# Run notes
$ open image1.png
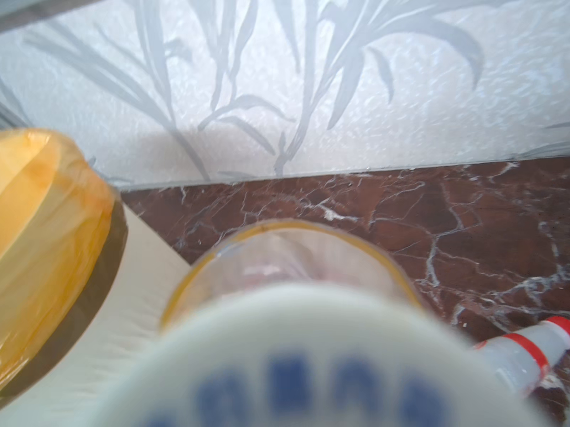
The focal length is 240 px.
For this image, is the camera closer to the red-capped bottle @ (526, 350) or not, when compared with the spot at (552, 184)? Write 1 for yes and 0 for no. 1
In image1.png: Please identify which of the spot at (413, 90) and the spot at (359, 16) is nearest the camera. The spot at (359, 16)
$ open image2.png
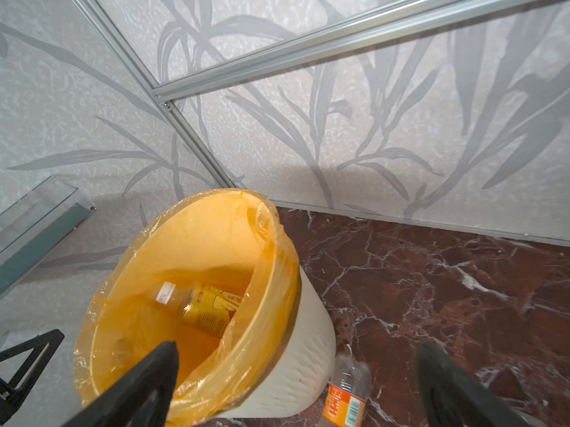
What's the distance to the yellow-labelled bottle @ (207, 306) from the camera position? 380 mm
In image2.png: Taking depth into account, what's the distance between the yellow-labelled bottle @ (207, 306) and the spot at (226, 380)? 184 mm
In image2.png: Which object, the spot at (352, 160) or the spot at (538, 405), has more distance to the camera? The spot at (352, 160)
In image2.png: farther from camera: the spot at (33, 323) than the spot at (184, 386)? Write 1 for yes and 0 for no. 1
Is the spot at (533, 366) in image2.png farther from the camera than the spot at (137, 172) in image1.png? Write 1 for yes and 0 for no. 0
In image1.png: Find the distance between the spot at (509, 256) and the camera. 343 mm
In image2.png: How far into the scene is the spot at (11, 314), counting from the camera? 525 mm
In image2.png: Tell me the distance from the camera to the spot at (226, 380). 209 mm
